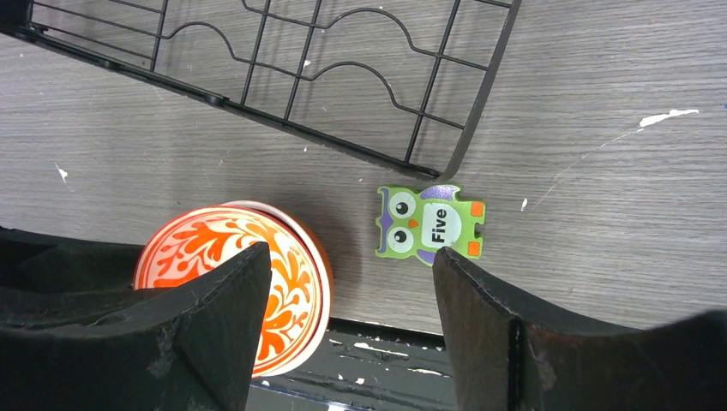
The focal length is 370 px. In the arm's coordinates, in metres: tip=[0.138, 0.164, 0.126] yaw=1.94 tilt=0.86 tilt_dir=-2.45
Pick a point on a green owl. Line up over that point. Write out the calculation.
Green owl: at (428, 222)
Where the gripper would land: (406, 228)
Offset right in the picture ≈ 0.014 m
Offset up in the picture ≈ 0.005 m
Picture right, in the arm's axes = (cos(yaw), sin(yaw)) = (cos(1.94), sin(1.94)) = (-0.361, 0.933)
Picture up, in the arm's axes = (-sin(yaw), cos(yaw)) = (-0.933, -0.361)
Move = offset right × picture right + offset up × picture up = 0.014 × (-0.361, 0.933) + 0.005 × (-0.933, -0.361) = (-0.010, 0.011) m
Goal = tip + move = (0.138, 0.164) + (-0.010, 0.011) = (0.128, 0.175) m
Length of the move = √((-0.010)² + 0.011²) = 0.015 m
Lined up to begin with (within 0.02 m)? 0.015 < 0.02, so yes
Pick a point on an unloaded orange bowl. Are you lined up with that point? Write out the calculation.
Unloaded orange bowl: at (210, 233)
Where the gripper would land: (406, 228)
Offset right in the picture ≈ -0.117 m
Offset up in the picture ≈ -0.002 m
Picture right, in the arm's axes = (cos(yaw), sin(yaw)) = (cos(1.94), sin(1.94)) = (-0.361, 0.933)
Picture up, in the arm's axes = (-sin(yaw), cos(yaw)) = (-0.933, -0.361)
Move = offset right × picture right + offset up × picture up = -0.117 × (-0.361, 0.933) + (-0.002) × (-0.933, -0.361) = (0.044, -0.108) m
Goal = tip + move = (0.138, 0.164) + (0.044, -0.108) = (0.182, 0.056) m
Length of the move = √(0.044² + (-0.108)²) = 0.117 m
Lined up (within 0.02 m)? 0.117 ≥ 0.02, so no
